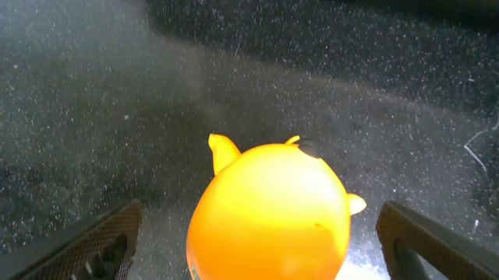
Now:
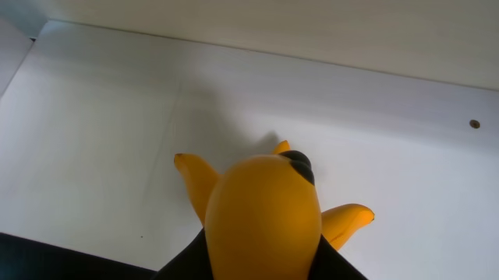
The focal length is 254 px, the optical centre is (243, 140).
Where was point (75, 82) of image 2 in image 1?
out of view
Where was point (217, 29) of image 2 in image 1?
out of view
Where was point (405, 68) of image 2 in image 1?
out of view
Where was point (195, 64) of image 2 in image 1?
out of view
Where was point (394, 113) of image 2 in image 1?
out of view
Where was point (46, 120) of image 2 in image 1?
out of view
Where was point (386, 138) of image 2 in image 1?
out of view
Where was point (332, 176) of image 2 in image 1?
out of view
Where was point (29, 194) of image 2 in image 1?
out of view
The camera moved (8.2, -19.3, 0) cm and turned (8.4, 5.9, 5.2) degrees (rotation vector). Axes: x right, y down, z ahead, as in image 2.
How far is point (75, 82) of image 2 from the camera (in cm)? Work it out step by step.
Match in image 1: out of view, so can't triangulate
Depth ≈ 21.4 cm
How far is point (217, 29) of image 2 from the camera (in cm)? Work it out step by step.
Match in image 1: out of view, so can't triangulate
Depth ≈ 20.5 cm
